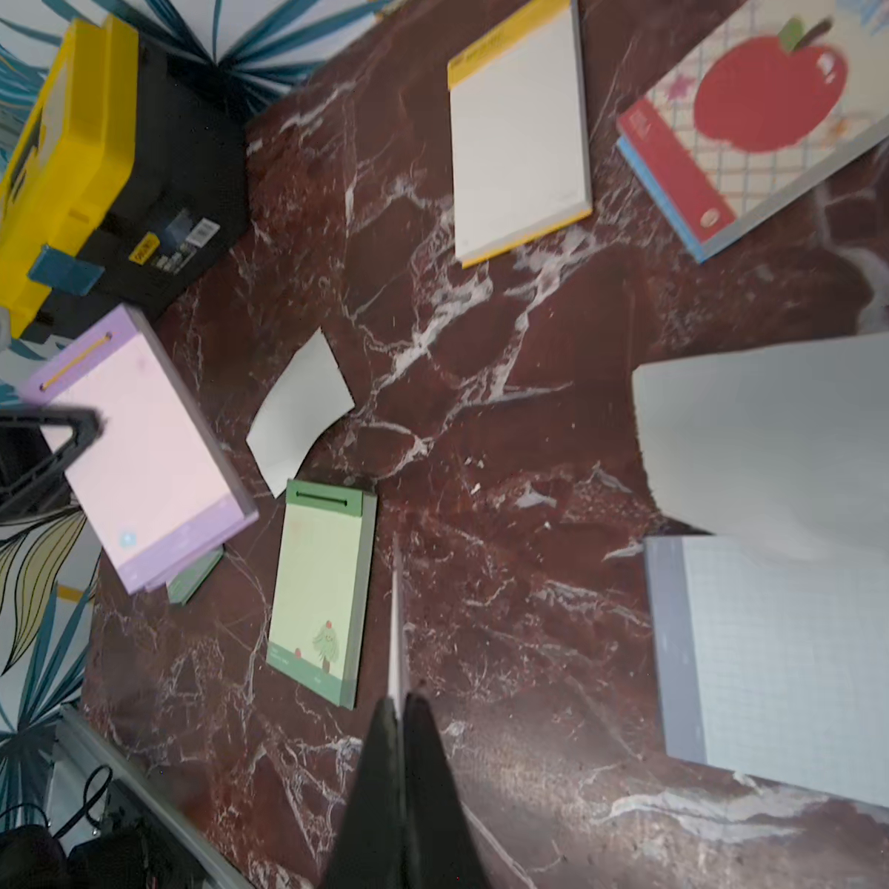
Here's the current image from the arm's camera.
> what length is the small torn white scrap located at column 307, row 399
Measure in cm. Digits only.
12.0
